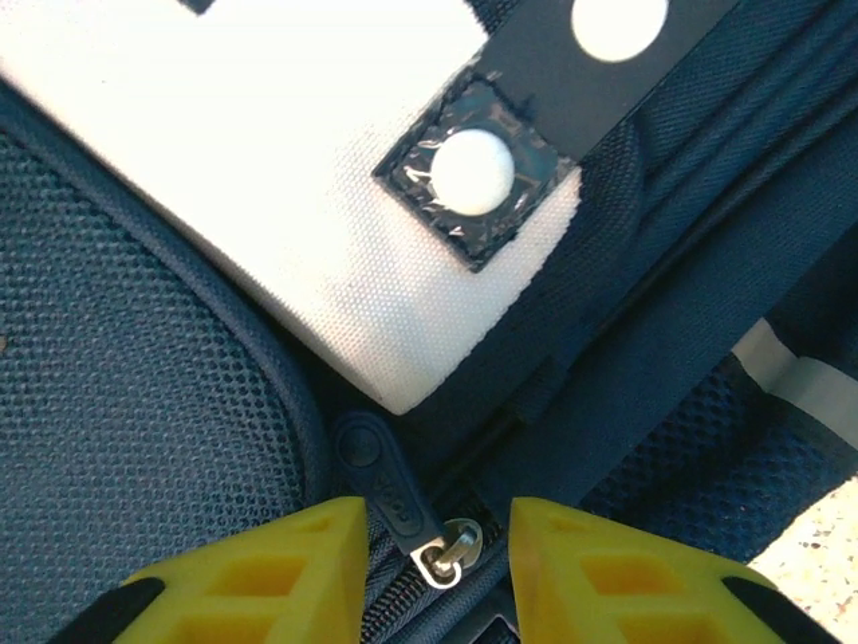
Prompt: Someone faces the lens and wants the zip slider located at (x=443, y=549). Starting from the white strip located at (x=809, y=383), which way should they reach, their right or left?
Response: right

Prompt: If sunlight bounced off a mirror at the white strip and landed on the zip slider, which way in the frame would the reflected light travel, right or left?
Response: left

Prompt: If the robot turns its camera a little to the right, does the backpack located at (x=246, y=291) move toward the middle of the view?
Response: no

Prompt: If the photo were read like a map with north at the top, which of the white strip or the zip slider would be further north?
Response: the white strip

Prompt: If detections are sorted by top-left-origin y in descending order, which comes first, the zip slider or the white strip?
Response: the zip slider

